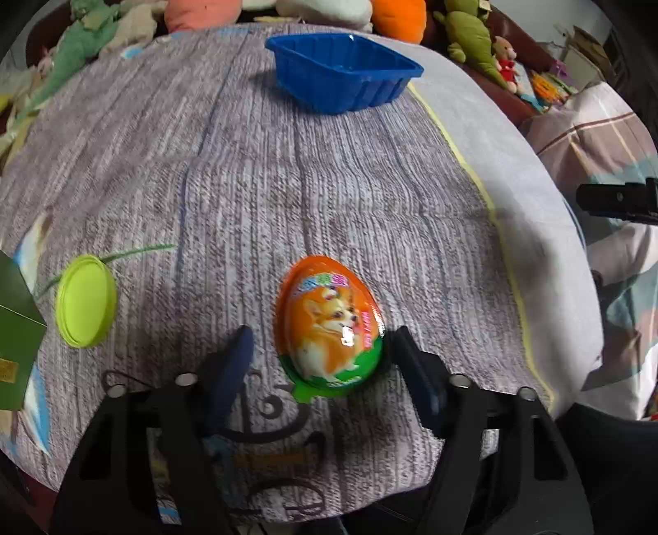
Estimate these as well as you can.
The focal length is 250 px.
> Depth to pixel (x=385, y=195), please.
Around 17.1 cm
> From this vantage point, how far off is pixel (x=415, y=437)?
Around 10.3 cm
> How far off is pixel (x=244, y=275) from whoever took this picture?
Around 13.1 cm
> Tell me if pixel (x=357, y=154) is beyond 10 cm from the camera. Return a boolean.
True
